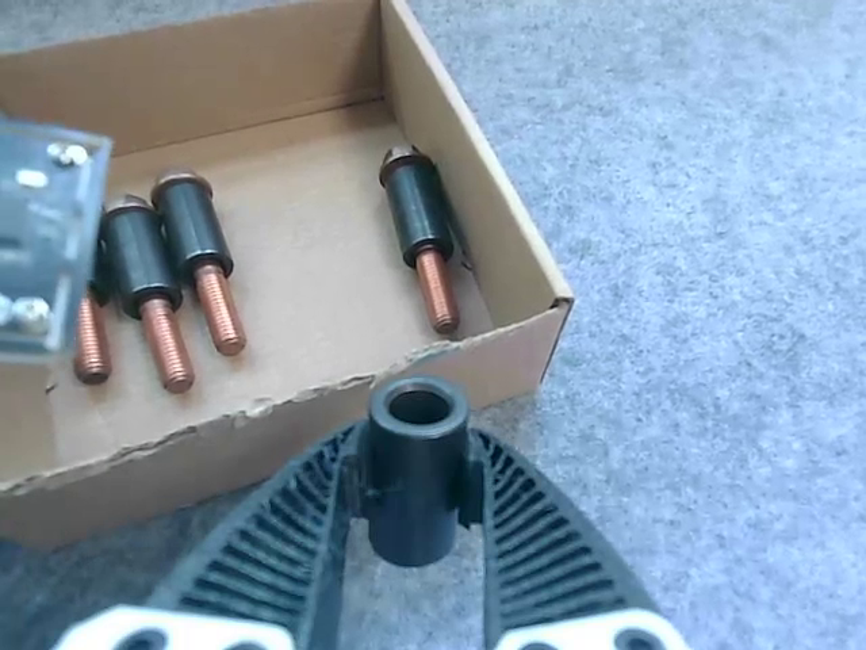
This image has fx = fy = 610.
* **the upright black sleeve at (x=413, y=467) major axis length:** 4 centimetres.
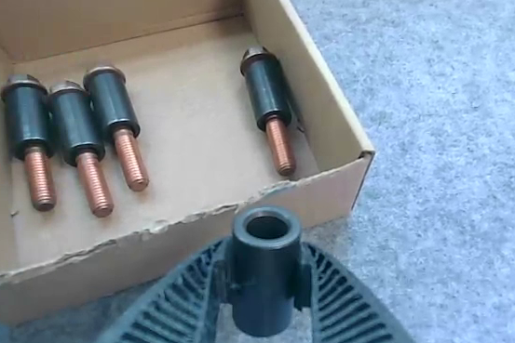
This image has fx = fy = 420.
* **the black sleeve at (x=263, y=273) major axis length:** 4 centimetres.
